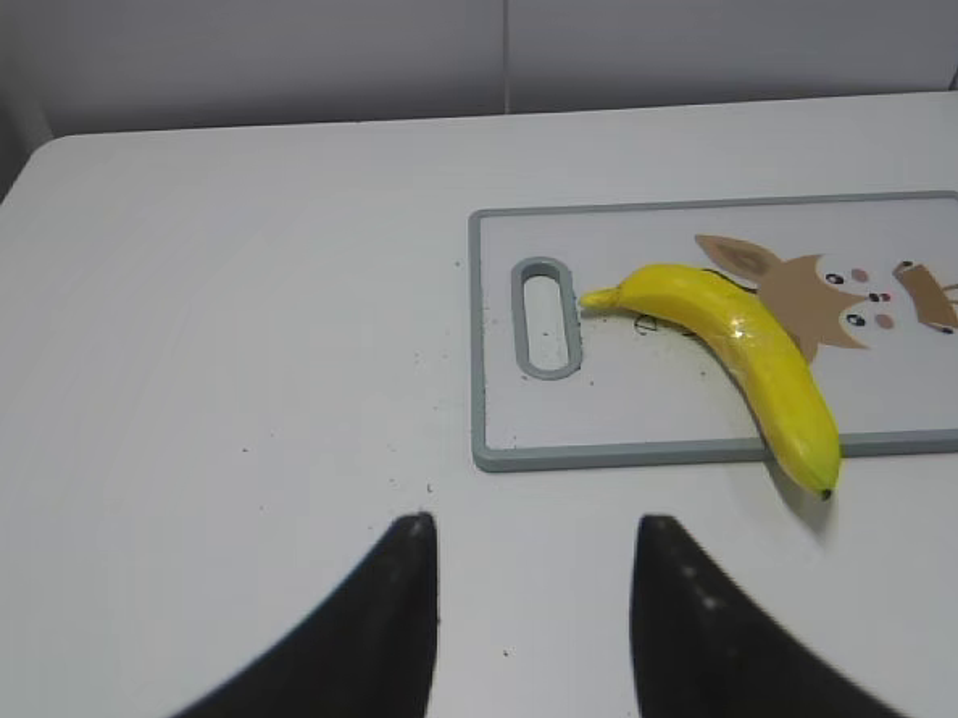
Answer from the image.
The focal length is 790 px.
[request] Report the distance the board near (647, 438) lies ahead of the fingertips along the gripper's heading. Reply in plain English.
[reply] Looks like 11.7 inches.
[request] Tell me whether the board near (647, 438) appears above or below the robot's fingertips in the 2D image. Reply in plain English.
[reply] In the 2D image, the board near (647, 438) is above the robot's fingertips.
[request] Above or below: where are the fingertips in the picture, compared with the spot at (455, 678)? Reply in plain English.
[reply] The fingertips appear above the spot at (455, 678) in the picture.
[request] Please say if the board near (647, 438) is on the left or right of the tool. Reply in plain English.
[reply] Going by the photo, right.
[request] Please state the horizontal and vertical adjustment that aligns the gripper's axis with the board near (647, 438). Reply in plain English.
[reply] You'd move 2.7 inches to the right and 4.9 inches down.
